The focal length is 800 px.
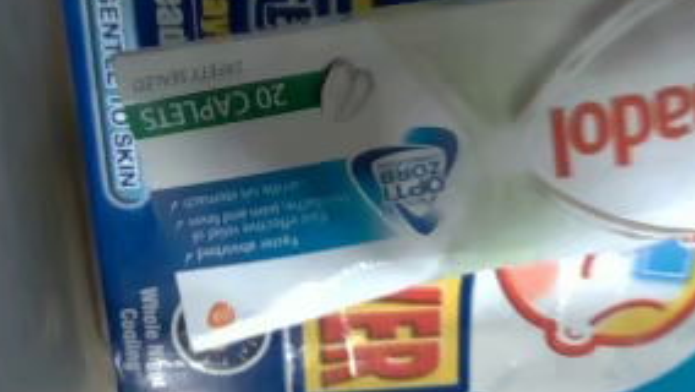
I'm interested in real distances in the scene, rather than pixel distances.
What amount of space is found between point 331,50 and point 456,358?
78 mm

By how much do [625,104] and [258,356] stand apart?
0.09 meters

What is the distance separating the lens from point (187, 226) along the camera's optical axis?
0.13 m

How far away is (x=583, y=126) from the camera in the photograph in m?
0.13

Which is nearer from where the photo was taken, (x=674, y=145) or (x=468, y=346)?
(x=674, y=145)

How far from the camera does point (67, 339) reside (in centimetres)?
19.6

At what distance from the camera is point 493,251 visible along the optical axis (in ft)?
0.43

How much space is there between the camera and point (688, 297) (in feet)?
0.56

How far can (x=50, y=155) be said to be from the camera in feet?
0.62

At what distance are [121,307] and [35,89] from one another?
56mm

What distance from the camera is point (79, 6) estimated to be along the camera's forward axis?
5.91 inches

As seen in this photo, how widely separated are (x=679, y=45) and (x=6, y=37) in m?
0.14

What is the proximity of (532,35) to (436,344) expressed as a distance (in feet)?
0.24

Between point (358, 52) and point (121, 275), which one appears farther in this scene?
point (121, 275)

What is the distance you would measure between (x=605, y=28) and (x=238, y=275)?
0.231ft

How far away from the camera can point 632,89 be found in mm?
127

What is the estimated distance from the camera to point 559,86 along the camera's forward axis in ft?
0.41

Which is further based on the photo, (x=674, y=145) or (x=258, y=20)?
(x=258, y=20)

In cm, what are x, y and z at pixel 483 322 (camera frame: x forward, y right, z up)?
(16.9, 3.0, -2.7)

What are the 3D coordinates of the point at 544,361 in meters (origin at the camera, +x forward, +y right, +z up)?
(0.172, 0.044, -0.037)

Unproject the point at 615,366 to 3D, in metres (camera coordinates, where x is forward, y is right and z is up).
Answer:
(0.174, 0.061, -0.038)
